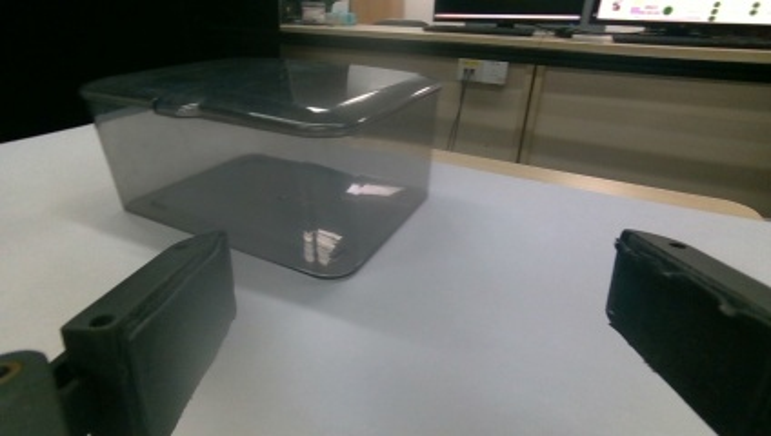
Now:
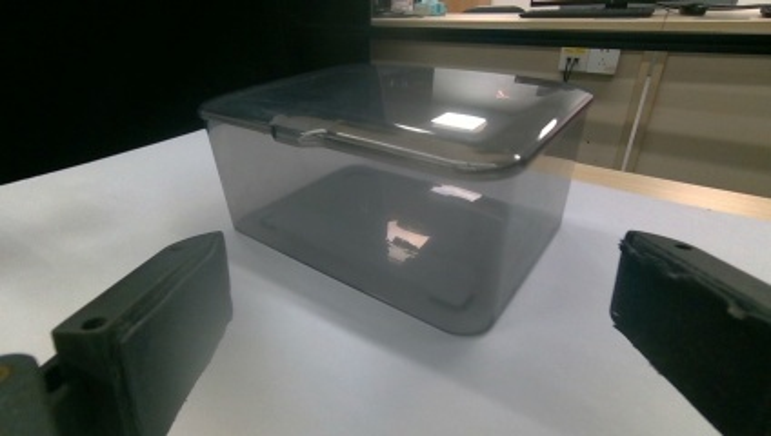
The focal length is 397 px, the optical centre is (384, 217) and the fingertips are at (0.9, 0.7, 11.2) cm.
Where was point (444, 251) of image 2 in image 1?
[312, 212]
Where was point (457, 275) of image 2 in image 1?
[321, 227]
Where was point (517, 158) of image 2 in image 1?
[360, 121]
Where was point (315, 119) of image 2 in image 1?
[191, 95]
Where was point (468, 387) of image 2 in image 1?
[335, 317]
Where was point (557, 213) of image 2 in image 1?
[419, 185]
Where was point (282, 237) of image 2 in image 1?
[173, 214]
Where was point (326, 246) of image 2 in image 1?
[212, 217]
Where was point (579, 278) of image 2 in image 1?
[436, 235]
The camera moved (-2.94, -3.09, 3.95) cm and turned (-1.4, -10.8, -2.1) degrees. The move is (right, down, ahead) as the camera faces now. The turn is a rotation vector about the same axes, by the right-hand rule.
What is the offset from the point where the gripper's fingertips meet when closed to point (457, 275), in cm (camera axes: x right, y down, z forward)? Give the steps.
Same point in image 1: (321, 227)
Lens distortion: small
With the camera's turn undone = (321, 227) rotated by (1.4, 10.8, 2.1) degrees = (396, 216)
Disparity in x = 396 - 457 = -61 px
Pixels from centre = 396 - 384 = 12 px
Depth = (focal length * move right - pixels from centre * move ahead) / disparity = (397 * (-2.94) - 12 * 3.95) / (-61) = (-1167.18 - 47.4) / (-61) = -1214.58 / (-61) = 19.9 cm
Right of the camera = (x - centre x) * depth / focal length = (457 - 384) * 19.9 / 397 = 3.7 cm
Down from the camera = (y - centre y) * depth / focal length = (275 - 217) * 19.9 / 397 = 2.9 cm
Offset = (right, down, depth) - fingertips = (3.7, 2.9, 19.9) - (0.9, 0.7, 11.2) = (2.8, 2.2, 8.7) cm
Between the fingers? no
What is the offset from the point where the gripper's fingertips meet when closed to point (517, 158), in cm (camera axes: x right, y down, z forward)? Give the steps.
Same point in image 1: (360, 121)
Lens distortion: small
With the camera's turn undone = (360, 121) rotated by (1.4, 10.8, 2.1) degrees = (439, 110)
Disparity in x = 439 - 517 = -78 px
Pixels from centre = 439 - 384 = 55 px
Depth = (focal length * move right - pixels from centre * move ahead) / disparity = (397 * (-2.94) - 55 * 3.95) / (-78) = (-1167.18 - 217.25) / (-78) = -1384.43 / (-78) = 17.7 cm
Right of the camera = (x - centre x) * depth / focal length = (517 - 384) * 17.7 / 397 = 5.9 cm
Down from the camera = (y - centre y) * depth / focal length = (158 - 217) * 17.7 / 397 = -2.6 cm
Offset = (right, down, depth) - fingertips = (5.9, -2.6, 17.7) - (0.9, 0.7, 11.2) = (5.0, -3.3, 6.5) cm
Between the fingers? no
